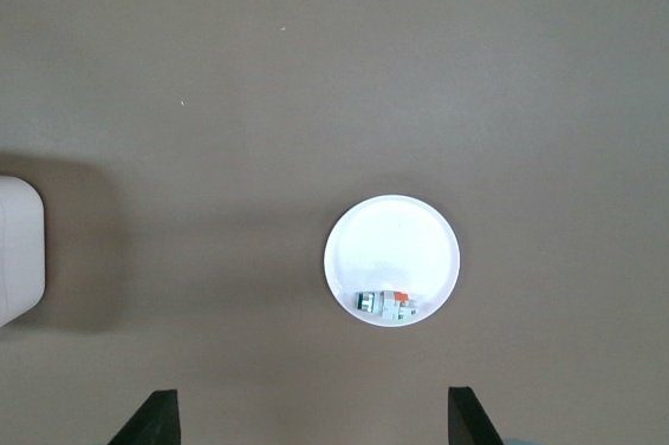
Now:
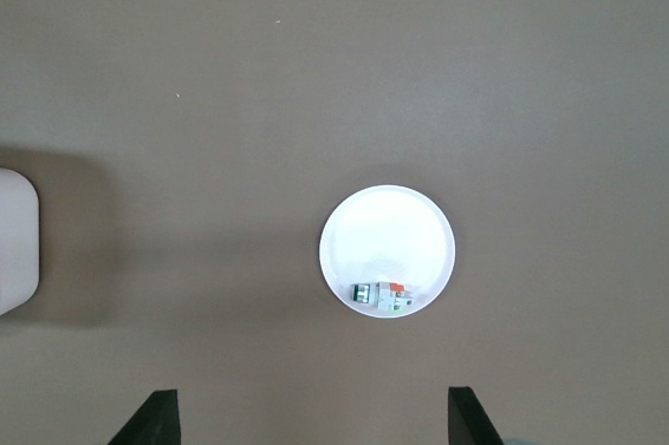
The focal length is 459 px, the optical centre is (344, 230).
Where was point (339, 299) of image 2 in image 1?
[344, 308]
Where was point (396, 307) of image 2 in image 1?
[400, 316]
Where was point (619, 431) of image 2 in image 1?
[621, 438]
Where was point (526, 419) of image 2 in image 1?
[528, 426]
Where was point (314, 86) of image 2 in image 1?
[320, 94]
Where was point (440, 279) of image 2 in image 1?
[444, 288]
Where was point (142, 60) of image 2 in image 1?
[146, 67]
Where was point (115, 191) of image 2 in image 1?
[119, 198]
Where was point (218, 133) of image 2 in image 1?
[222, 141]
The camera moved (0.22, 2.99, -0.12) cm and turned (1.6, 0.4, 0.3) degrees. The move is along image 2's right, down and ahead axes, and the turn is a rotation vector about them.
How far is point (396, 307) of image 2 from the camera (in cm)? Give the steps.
In image 1: (400, 316)
Lens distortion: small
Without the rotation = (400, 316) rotated by (-1.6, -0.4, -0.3) degrees = (398, 329)
Parallax in y = 329 - 307 = 22 px
Pixels from centre = 329 - 230 = 99 px
Depth = (focal length * move down - pixels from centre * move ahead) / parallax = (459 * 2.99 - 99 * (-0.12)) / 22 = (1372.41 - (-11.88)) / 22 = 1384.29 / 22 = 62.9 cm
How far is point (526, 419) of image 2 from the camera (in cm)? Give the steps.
In image 1: (528, 426)
Lens distortion: small
Without the rotation = (528, 426) rotated by (-1.6, -0.4, -0.3) degrees = (528, 440)
Parallax in y = 440 - 419 = 21 px
Pixels from centre = 440 - 230 = 210 px
Depth = (focal length * move down - pixels from centre * move ahead) / parallax = (459 * 2.99 - 210 * (-0.12)) / 21 = (1372.41 - (-25.2)) / 21 = 1397.61 / 21 = 66.6 cm
